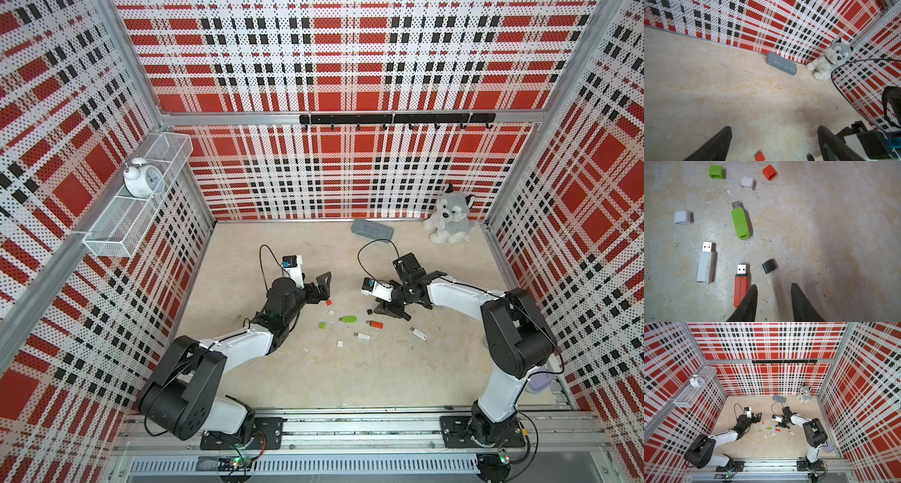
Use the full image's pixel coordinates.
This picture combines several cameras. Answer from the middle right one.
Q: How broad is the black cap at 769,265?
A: 2 cm
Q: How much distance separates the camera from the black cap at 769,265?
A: 13 cm
